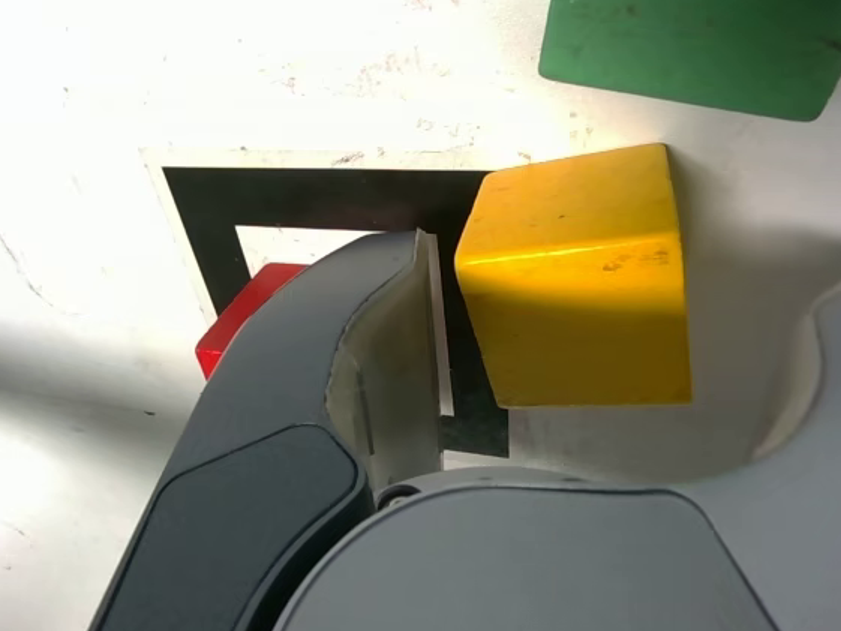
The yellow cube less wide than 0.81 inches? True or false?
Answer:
false
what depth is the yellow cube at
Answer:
4.0 inches.
